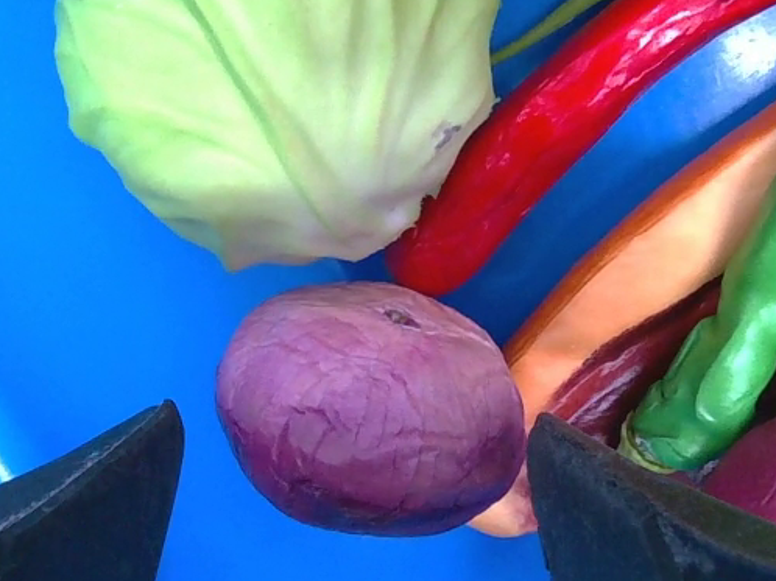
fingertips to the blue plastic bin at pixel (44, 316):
69 millimeters
